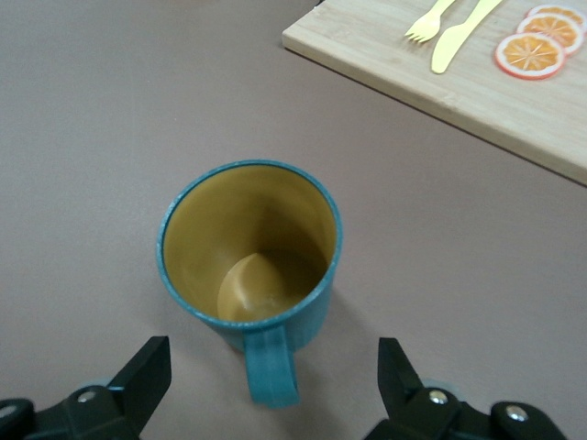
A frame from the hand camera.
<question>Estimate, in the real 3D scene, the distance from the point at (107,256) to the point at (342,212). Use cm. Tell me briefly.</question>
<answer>They're about 17.9 centimeters apart.</answer>
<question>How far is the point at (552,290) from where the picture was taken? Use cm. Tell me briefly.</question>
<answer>Maybe 23.4 centimeters.</answer>
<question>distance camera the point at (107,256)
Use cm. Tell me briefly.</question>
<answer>26.3 centimeters.</answer>
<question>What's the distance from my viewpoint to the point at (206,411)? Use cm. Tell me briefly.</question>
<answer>That's 20.8 centimeters.</answer>
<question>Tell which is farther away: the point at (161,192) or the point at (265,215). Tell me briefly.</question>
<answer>I think the point at (161,192).</answer>
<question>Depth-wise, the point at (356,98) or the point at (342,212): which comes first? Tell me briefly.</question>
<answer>Going with the point at (342,212).</answer>
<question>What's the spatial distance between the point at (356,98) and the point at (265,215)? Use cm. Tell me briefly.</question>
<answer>18.4 centimeters</answer>
